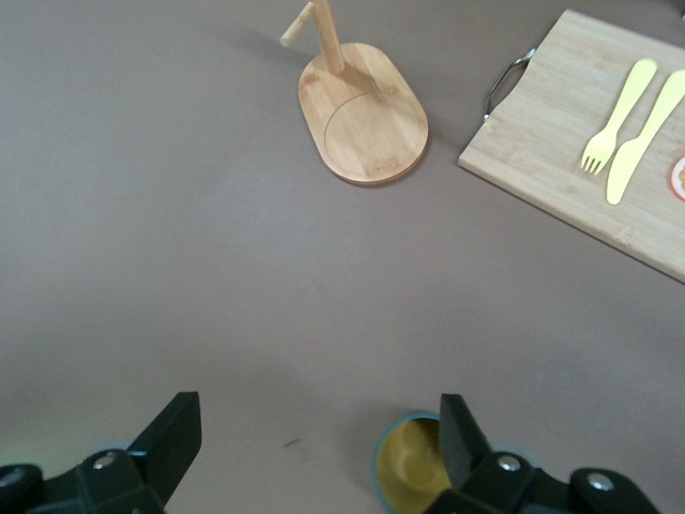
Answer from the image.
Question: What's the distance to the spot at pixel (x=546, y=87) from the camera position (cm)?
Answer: 47.8

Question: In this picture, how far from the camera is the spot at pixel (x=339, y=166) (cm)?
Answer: 50.6

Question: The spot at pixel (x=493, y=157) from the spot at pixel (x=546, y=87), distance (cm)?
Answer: 11.0

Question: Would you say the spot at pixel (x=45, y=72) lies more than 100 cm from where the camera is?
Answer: no

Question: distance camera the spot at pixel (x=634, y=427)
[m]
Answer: 0.376

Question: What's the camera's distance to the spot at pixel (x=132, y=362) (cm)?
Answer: 49.3

